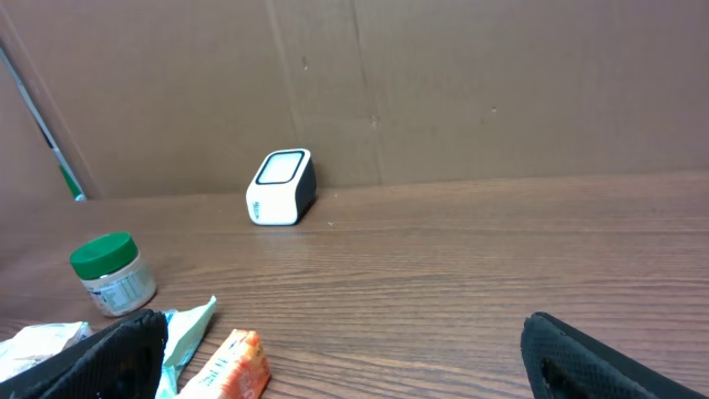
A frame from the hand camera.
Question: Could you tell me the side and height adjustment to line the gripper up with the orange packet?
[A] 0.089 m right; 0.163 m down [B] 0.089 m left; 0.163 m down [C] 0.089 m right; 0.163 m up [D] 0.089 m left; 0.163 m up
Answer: [B] 0.089 m left; 0.163 m down

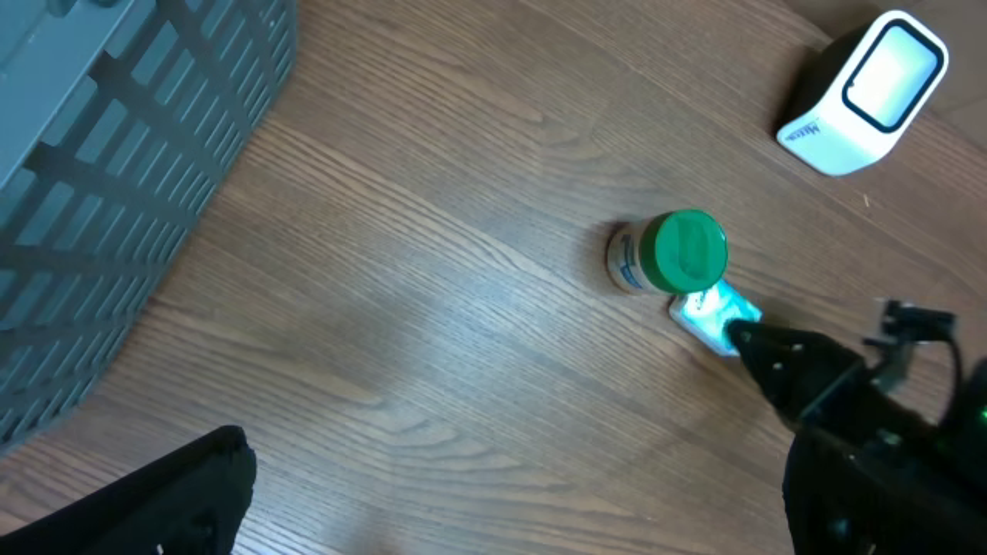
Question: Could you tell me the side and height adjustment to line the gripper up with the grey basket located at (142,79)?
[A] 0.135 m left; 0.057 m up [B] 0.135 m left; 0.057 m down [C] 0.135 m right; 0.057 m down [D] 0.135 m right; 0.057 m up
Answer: [A] 0.135 m left; 0.057 m up

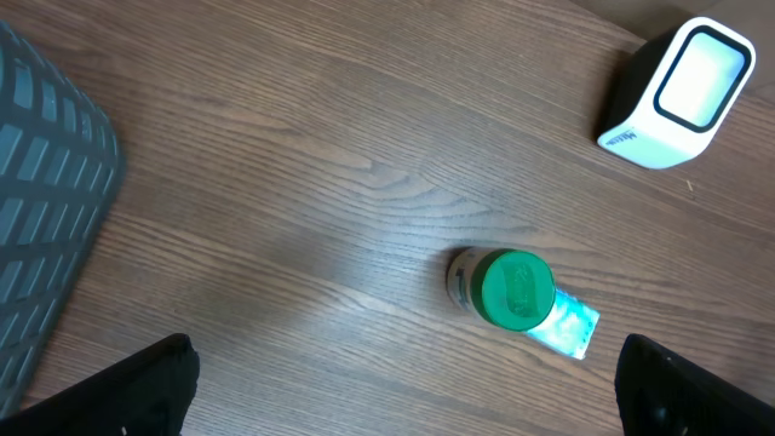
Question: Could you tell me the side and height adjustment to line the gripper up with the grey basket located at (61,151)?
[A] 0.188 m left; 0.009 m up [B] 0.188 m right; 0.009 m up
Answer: [A] 0.188 m left; 0.009 m up

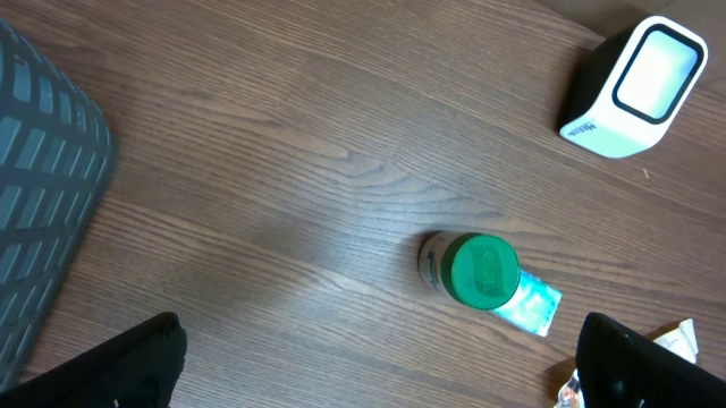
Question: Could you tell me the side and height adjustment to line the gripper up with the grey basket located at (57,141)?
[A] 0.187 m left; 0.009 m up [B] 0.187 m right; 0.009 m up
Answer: [A] 0.187 m left; 0.009 m up

